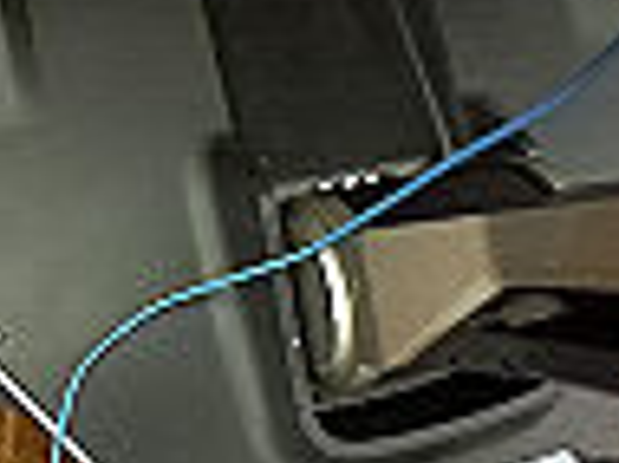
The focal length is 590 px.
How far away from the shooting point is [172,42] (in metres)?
0.411

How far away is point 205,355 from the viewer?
14.95 inches

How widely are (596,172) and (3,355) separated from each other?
48.4cm

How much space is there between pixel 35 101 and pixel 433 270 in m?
0.273

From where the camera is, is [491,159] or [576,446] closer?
[491,159]

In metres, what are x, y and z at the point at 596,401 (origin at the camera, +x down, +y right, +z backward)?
(0.134, 0.221, -0.500)

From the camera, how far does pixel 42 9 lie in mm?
384

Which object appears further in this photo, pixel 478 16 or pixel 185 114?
pixel 478 16

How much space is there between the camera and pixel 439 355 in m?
0.309

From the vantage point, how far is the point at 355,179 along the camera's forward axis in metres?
0.471

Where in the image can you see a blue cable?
[159, 303]

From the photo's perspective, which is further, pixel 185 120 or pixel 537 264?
pixel 185 120

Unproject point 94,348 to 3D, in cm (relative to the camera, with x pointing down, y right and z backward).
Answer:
(7.4, -13.6, -35.6)

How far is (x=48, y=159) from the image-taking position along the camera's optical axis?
369 mm

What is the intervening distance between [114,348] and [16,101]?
0.576 ft

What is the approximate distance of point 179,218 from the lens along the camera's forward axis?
389 mm

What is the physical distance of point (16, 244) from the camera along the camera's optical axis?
0.354m

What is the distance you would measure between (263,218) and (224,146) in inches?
2.54
